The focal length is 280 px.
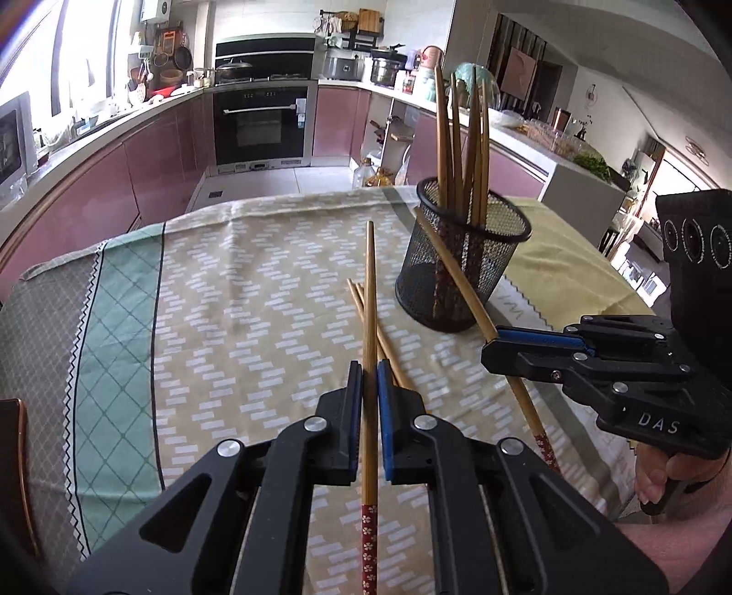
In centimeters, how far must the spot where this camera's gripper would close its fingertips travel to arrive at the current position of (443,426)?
6.0

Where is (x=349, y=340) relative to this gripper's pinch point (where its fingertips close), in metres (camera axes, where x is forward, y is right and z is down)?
(0.072, -0.013, -0.003)

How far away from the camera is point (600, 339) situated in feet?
0.371

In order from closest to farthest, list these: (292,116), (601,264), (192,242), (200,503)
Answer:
1. (200,503)
2. (192,242)
3. (601,264)
4. (292,116)

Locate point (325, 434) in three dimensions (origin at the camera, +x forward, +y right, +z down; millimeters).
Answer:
(75, -13, 41)

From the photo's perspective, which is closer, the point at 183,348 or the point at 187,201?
the point at 183,348

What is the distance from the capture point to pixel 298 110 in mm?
1806

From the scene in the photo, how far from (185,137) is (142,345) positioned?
179.3 centimetres

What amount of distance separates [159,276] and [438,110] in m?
0.286

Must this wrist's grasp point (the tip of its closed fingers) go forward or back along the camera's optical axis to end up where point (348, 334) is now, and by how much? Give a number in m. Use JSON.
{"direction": "forward", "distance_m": 0.075}

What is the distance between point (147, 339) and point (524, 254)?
0.418 meters

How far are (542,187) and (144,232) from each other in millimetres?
870

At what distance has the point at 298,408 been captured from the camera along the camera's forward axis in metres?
0.161

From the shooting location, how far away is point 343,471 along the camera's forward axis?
0.066 metres

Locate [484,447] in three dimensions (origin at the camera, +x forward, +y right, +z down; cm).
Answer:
(7.2, 3.6, 4.6)

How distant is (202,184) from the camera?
182.8cm

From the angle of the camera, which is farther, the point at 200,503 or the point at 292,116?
the point at 292,116

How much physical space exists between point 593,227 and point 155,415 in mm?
1257

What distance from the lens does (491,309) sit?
0.808ft

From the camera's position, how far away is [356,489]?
13.0 centimetres

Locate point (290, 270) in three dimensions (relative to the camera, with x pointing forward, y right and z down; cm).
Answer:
(24.4, -6.9, -2.3)

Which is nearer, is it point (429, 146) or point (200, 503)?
point (200, 503)

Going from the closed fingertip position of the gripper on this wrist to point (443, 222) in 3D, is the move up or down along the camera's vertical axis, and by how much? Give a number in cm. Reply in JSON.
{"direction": "up", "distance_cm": 8.0}

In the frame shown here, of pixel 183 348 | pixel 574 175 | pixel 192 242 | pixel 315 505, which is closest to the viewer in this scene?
pixel 315 505

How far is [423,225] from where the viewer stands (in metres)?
0.181

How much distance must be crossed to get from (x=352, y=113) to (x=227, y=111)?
40.03 inches

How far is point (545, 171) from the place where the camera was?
61.0 cm
